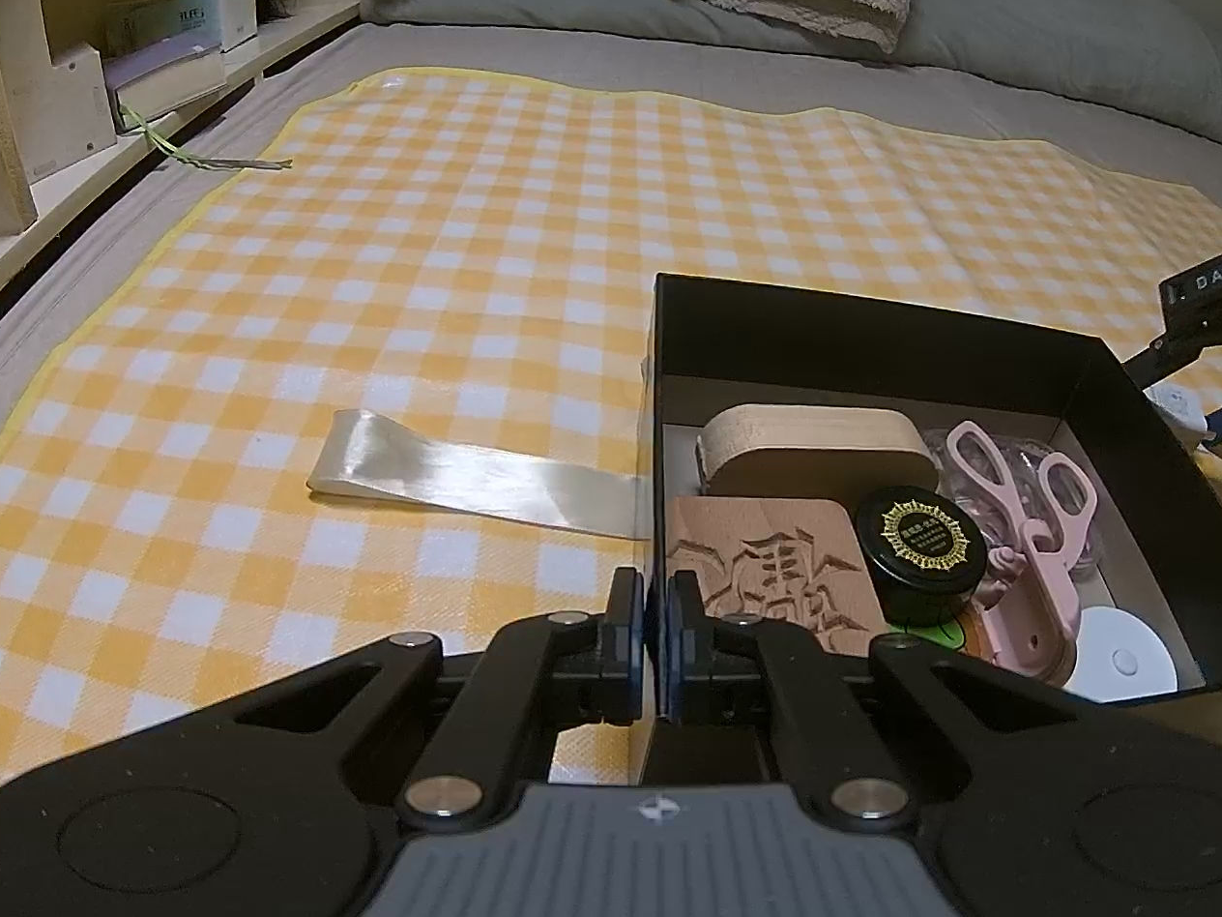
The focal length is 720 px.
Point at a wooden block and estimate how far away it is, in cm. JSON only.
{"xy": [814, 448], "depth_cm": 22.5}
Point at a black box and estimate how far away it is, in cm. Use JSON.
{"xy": [853, 317], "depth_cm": 25.7}
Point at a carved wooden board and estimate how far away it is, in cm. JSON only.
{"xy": [771, 574], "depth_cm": 19.6}
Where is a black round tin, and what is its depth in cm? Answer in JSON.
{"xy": [920, 545], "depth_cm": 21.2}
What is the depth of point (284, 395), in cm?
26.0
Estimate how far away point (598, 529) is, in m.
0.234
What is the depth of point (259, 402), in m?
0.255
